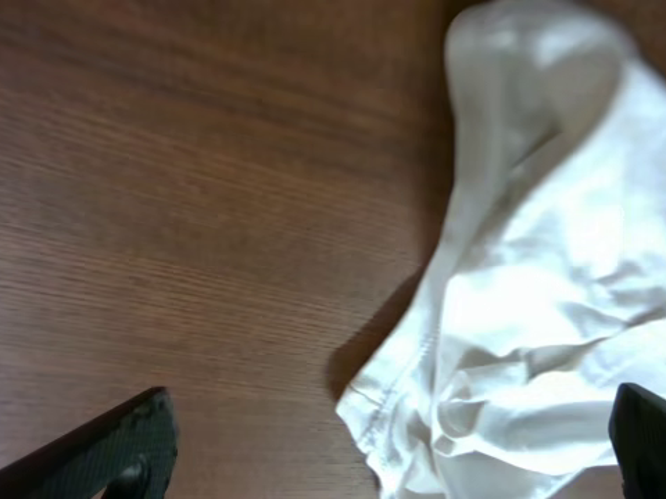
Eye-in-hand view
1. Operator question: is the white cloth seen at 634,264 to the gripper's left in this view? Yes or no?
No.
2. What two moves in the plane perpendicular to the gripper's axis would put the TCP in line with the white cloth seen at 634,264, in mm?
Right: 109 millimeters; down: 23 millimeters.
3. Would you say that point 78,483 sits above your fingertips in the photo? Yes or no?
No.
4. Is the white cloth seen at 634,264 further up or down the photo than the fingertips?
Up.
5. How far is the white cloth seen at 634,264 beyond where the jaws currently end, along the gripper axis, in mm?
111 millimeters.
